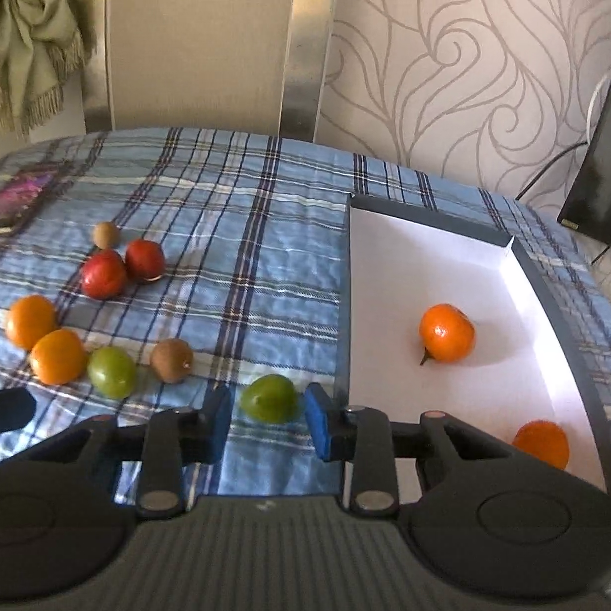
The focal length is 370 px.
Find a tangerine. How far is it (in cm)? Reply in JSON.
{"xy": [541, 439], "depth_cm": 14.7}
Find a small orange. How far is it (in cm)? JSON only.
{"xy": [59, 354], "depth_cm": 18.0}
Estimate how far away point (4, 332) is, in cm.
21.0
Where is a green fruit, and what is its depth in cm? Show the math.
Pixel: (268, 399)
Edge pixels: (269, 374), (269, 422)
Size in the image = 422 - 374 = 48 px
Actual size ≈ 2.4 cm
Distance = focal length * actual size / size in the image = 370 * 2.4 / 48 = 18.5 cm
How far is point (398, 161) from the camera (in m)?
0.563
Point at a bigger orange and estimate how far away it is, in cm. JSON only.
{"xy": [448, 334], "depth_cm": 20.1}
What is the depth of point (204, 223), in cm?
31.9
